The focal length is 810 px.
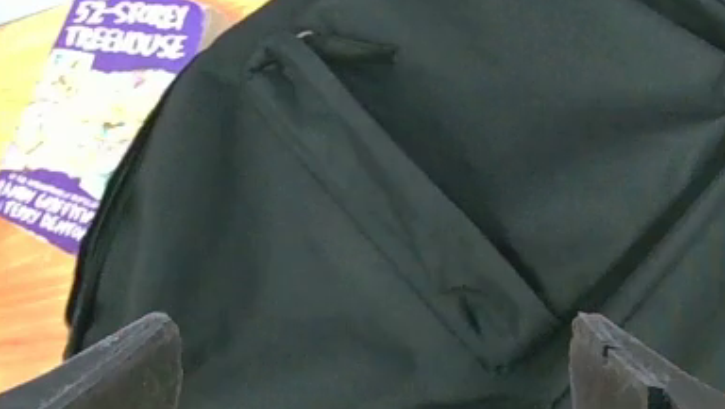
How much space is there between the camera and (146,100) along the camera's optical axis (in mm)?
577

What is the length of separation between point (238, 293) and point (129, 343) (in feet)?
1.028

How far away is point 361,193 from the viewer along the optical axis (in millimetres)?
445

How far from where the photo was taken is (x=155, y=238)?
17.25 inches

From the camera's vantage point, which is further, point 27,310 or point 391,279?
point 27,310

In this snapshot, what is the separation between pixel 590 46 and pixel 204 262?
0.232 meters

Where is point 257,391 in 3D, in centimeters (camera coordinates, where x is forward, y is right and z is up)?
(42.0, -5.4, -9.7)

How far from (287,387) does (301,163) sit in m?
0.125

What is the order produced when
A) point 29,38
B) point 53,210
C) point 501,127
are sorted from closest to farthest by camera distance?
point 501,127, point 53,210, point 29,38

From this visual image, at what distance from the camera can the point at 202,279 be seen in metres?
0.433

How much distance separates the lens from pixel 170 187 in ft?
1.488

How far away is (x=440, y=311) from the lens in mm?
420

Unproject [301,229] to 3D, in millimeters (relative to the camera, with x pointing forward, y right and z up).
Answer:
(451, -33, -14)

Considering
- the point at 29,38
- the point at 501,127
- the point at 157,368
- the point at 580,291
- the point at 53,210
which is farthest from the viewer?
the point at 29,38

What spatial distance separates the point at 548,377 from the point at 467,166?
118mm

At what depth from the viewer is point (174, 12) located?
1.917 ft

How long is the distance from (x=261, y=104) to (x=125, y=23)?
18.4cm

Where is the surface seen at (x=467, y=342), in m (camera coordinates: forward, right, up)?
(0.411, 0.054, -0.070)

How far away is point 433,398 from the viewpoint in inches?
16.38

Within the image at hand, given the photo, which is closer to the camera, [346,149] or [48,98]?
[346,149]

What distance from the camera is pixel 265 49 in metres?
0.477

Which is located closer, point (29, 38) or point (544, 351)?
point (544, 351)

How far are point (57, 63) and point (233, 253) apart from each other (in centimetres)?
27.1
